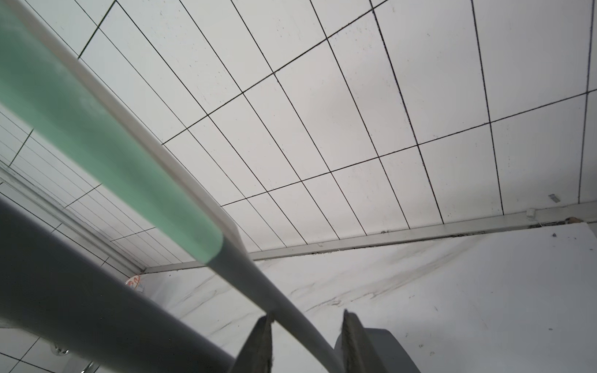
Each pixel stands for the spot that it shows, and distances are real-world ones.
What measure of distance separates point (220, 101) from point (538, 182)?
1.421ft

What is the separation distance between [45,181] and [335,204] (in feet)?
2.701

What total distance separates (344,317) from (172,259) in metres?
0.835

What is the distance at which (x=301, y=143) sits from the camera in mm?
367

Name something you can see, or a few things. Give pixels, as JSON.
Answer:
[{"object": "spatula", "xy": [89, 128]}]

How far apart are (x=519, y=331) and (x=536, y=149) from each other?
186 millimetres

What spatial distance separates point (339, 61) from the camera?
0.279 meters

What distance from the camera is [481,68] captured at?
9.59 inches

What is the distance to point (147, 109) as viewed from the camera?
417 millimetres

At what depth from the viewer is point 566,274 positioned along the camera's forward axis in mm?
251

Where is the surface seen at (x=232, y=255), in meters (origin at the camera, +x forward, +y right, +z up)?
(0.080, -0.021, -0.021)

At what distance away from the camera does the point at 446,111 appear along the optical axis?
10.94 inches

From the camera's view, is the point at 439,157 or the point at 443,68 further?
the point at 439,157

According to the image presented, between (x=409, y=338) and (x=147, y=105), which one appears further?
(x=147, y=105)

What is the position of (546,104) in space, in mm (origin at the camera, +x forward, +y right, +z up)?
(244, 254, 79)

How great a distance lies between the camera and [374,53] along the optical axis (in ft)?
0.866

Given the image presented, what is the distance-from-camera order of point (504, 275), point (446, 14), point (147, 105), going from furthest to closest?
point (147, 105)
point (504, 275)
point (446, 14)

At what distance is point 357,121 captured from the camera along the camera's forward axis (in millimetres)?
318
